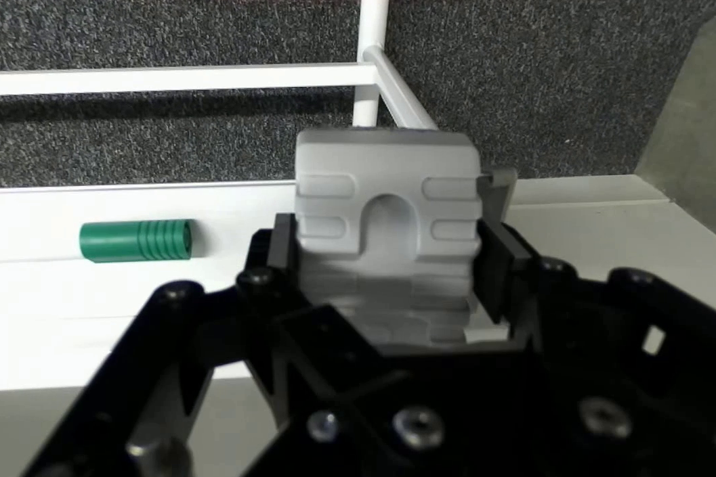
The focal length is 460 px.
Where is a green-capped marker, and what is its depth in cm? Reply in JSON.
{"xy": [149, 239], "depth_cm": 19.3}
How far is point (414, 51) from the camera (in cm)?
80.9
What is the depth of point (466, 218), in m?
0.15
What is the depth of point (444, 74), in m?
0.84
